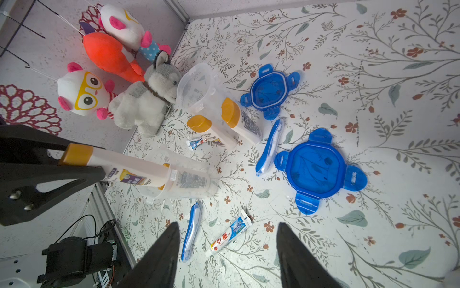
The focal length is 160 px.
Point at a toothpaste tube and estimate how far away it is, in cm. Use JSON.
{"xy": [238, 226], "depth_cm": 29.8}
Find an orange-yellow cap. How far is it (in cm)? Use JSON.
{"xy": [230, 109], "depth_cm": 23.9}
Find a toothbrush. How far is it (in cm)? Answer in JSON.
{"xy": [195, 211], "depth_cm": 35.0}
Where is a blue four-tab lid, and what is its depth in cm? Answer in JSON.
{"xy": [318, 172], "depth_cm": 26.0}
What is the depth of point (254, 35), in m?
0.424
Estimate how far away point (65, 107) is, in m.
0.446
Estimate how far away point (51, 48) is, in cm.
45.1
